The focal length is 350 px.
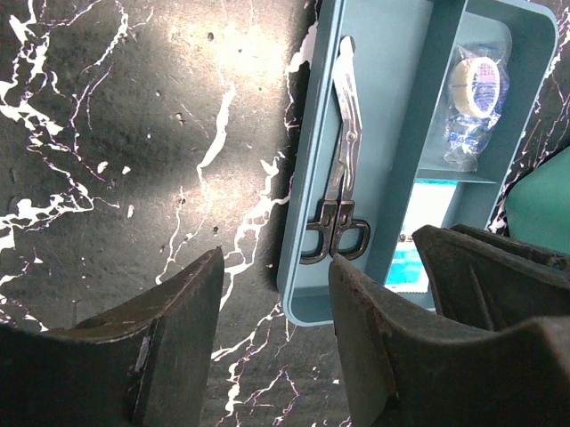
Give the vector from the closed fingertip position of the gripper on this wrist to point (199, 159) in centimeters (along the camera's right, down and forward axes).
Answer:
(-4.3, -5.1, 4.9)

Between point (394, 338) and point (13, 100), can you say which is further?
point (13, 100)

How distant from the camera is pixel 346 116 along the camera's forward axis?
0.215 metres

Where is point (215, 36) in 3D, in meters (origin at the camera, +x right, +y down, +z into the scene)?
(-0.032, -0.092, 0.176)

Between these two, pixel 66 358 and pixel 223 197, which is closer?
pixel 66 358

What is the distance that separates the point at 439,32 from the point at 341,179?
0.104 metres

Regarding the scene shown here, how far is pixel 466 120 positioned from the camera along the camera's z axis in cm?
23.2

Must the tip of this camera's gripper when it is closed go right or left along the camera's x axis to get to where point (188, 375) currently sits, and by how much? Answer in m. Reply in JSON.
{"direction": "left", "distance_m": 0.023}

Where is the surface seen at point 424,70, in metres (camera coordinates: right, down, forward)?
(0.090, -0.090, 0.215)

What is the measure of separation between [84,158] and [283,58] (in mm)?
119

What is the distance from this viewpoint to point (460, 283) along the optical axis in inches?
6.83

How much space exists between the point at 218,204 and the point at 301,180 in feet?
0.172

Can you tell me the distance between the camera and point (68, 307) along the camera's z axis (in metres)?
0.207

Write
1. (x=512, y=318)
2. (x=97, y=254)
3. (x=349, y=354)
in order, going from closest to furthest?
(x=349, y=354) < (x=512, y=318) < (x=97, y=254)

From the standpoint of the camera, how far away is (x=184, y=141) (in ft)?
0.630

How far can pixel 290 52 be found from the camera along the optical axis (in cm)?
19.2

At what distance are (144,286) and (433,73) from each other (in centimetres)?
22.1

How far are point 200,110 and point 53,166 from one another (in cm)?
8.0

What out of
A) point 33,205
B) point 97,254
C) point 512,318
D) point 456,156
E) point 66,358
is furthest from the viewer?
point 456,156

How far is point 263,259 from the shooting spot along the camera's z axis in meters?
0.239

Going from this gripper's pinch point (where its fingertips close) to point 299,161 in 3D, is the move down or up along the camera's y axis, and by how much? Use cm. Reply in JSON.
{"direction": "up", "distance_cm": 5.1}

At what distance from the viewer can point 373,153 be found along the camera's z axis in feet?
0.765

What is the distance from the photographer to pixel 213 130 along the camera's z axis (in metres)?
0.195

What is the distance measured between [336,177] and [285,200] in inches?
1.46

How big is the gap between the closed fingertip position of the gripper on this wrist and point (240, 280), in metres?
0.097

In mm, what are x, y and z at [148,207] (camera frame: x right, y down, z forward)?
(-75, -5, 200)

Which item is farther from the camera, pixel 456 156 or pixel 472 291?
pixel 456 156
